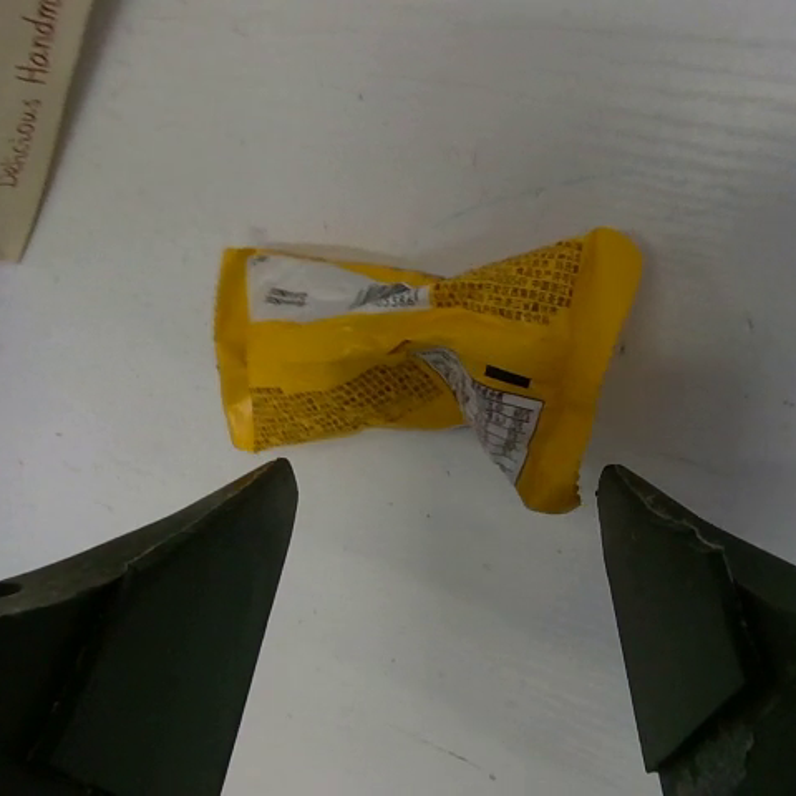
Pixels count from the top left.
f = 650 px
**How far away is the crumpled yellow snack packet @ column 425, row 355 from the hand's fingertips?
(1) 10.9 cm (2) 3.0 cm (3) 5.7 cm (4) 20.7 cm**
(2) 3.0 cm

